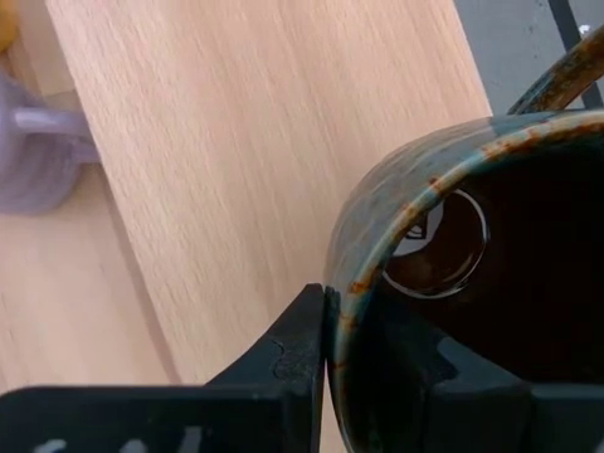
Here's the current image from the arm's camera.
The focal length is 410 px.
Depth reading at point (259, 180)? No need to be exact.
21 centimetres
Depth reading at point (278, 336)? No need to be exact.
7 centimetres
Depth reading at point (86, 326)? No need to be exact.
32 centimetres
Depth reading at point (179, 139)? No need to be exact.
20 centimetres
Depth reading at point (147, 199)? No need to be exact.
20 centimetres
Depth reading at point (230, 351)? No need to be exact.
20 centimetres
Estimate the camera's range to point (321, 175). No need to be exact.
21 centimetres
